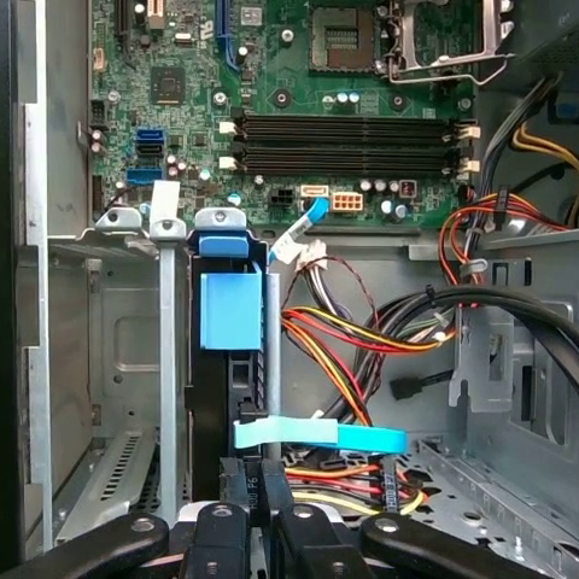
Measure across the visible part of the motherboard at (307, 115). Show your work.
Physical size ~ 24.0 cm
Endpoints: (91, 115), (472, 115)
Size in pixels = 472 - 91 = 381 px
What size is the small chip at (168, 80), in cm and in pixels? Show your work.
Physical size ~ 2.3 cm
Endpoints: (168, 66), (168, 104)
Size in pixels = 104 - 66 = 38 px
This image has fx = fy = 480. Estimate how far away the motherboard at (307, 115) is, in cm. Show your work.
Distance from the camera = focal length * physical size / size in pixels = 480 * 24.0 / 381 = 30.2 cm
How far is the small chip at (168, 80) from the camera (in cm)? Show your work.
Distance from the camera = focal length * physical size / size in pixels = 480 * 2.3 / 38 = 29.1 cm
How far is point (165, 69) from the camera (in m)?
0.294
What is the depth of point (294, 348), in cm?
31.8
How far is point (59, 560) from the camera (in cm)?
8.8
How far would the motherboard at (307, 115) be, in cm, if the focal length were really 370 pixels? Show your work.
Distance from the camera = focal length * physical size / size in pixels = 370 * 24.0 / 381 = 23.3 cm
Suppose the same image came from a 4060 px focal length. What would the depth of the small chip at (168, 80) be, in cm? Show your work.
Distance from the camera = focal length * physical size / size in pixels = 4060 * 2.3 / 38 = 245.7 cm
